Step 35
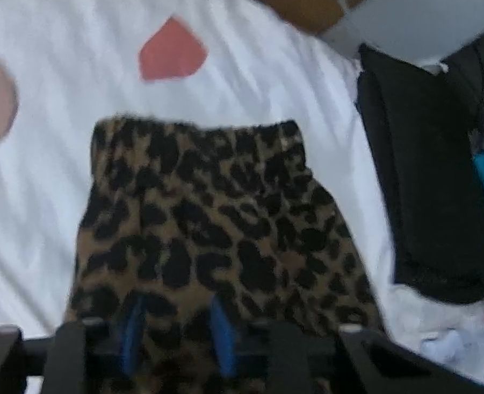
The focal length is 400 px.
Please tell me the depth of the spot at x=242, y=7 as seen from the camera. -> 13.7 inches, roughly.
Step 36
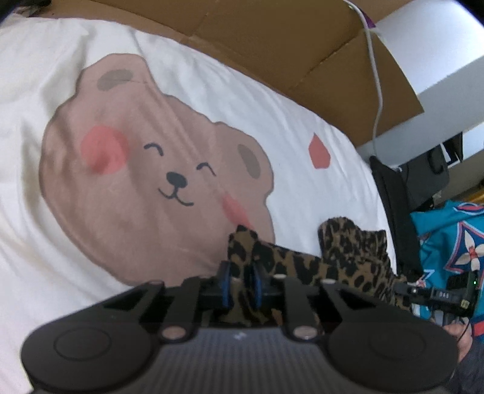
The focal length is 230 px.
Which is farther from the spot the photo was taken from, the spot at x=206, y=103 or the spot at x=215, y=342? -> The spot at x=206, y=103 is more distant.
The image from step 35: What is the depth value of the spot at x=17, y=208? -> Maybe 7.4 inches.
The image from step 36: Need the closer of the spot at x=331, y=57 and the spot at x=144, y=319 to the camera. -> The closer one is the spot at x=144, y=319.
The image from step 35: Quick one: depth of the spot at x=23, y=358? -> Approximately 3.1 inches.
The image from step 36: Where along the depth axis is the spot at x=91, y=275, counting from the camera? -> Looks like 4.0 inches.
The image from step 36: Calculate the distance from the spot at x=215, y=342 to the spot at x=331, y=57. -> approx 16.6 inches
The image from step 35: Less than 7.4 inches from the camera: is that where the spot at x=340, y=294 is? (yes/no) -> No
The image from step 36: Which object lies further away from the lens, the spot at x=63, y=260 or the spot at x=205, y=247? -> The spot at x=205, y=247 is deeper.
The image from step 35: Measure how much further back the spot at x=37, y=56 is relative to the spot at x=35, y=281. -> The spot at x=37, y=56 is farther by 1.7 inches.
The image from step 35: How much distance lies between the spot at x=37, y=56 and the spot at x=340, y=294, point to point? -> That's roughly 10.5 inches.
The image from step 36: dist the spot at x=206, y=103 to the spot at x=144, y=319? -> Estimated: 8.6 inches.
